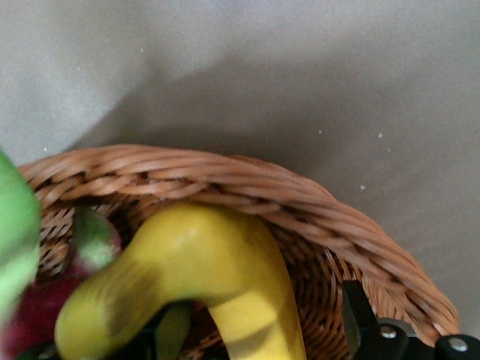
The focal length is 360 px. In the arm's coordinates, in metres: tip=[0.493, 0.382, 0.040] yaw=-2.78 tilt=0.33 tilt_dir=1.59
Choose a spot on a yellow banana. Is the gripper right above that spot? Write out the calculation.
Yellow banana: pixel (242, 286)
Going straight down, the gripper lands at: (265, 296)
Gap right in the picture ~ -0.005 m
Gap up in the picture ~ 0.024 m
Picture right, in the arm's axes = (cos(yaw), sin(yaw)) = (cos(-2.78), sin(-2.78)) = (-0.935, -0.354)
Picture up, in the arm's axes = (-sin(yaw), cos(yaw)) = (0.354, -0.935)
Move = gap right * picture right + gap up * picture up = -0.005 * (-0.935, -0.354) + 0.024 * (0.354, -0.935) = (0.013, -0.021) m
Goal = tip + move = (0.493, 0.382) + (0.013, -0.021) = (0.506, 0.361) m
Distance to move = sqrt(0.013**2 + (-0.021)**2) = 0.025 m
Lined up (within 0.02 m)? 0.025 >= 0.02, so no
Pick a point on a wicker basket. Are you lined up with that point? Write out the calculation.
Wicker basket: pixel (270, 186)
Going straight down, the gripper lands at: (265, 296)
Gap right in the picture ~ 0.007 m
Gap up in the picture ~ 0.068 m
Picture right, in the arm's axes = (cos(yaw), sin(yaw)) = (cos(-2.78), sin(-2.78)) = (-0.935, -0.354)
Picture up, in the arm's axes = (-sin(yaw), cos(yaw)) = (0.354, -0.935)
Move = gap right * picture right + gap up * picture up = 0.007 * (-0.935, -0.354) + 0.068 * (0.354, -0.935) = (0.018, -0.066) m
Goal = tip + move = (0.493, 0.382) + (0.018, -0.066) = (0.511, 0.316) m
Distance to move = sqrt(0.018**2 + (-0.066)**2) = 0.068 m
Lined up (within 0.02 m)? 0.068 >= 0.02, so no
